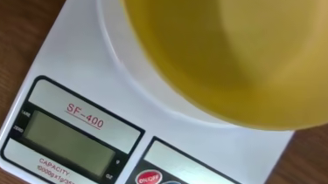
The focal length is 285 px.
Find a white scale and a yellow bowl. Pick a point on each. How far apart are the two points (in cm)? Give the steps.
White scale: pixel (70, 66), depth ≈ 15.7 cm
Yellow bowl: pixel (253, 39), depth ≈ 14.3 cm
Difference across the image ≈ 9.5 cm
Depth difference = 15.7 - 14.3 = 1.4 cm
Distance = √(difference across the image² + depth difference²) = √(9.5² + 1.4²) = 9.6 cm
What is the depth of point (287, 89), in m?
0.131
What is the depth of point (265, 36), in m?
0.142
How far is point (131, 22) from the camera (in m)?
0.097
